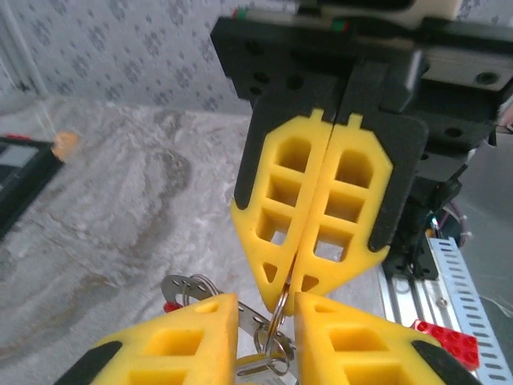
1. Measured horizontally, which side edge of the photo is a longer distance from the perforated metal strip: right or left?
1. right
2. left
2
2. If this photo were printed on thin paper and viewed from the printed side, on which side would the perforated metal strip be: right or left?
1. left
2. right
2
